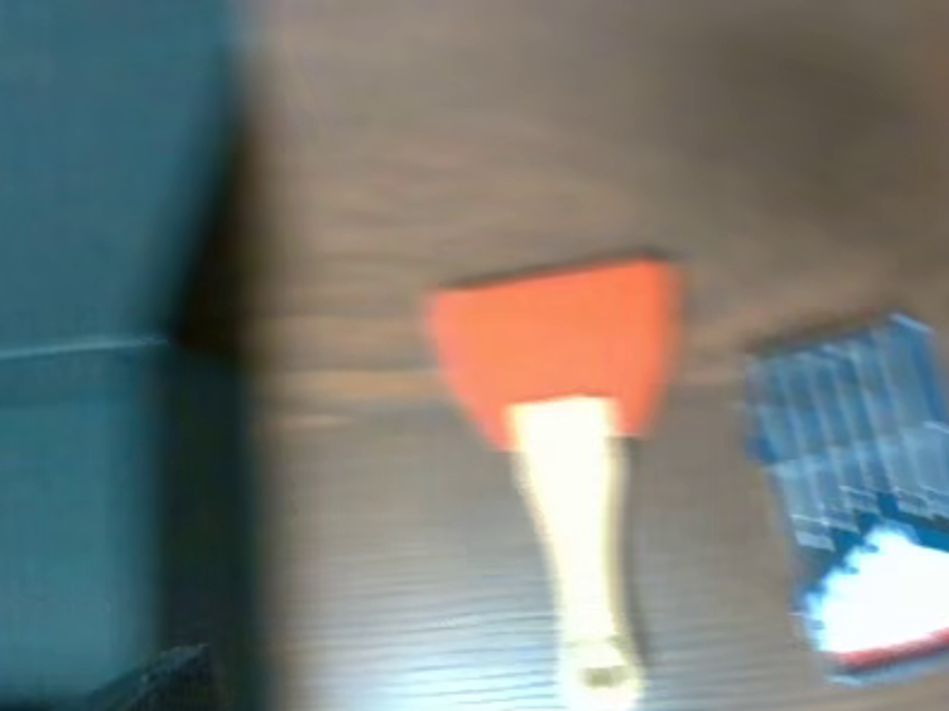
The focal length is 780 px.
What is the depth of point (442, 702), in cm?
32.9
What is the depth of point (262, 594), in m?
0.342
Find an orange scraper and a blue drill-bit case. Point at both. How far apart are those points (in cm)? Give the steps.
Orange scraper: pixel (557, 336), depth ≈ 31.8 cm
Blue drill-bit case: pixel (904, 597), depth ≈ 30.4 cm
Gap in the image plane ≈ 17.1 cm
Depth gap = 31.8 - 30.4 = 1.4 cm
Straight-line distance = √(gap in the image plane² + depth gap²) = √(17.1² + 1.4²) = 17.2 cm
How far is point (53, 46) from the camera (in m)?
0.373
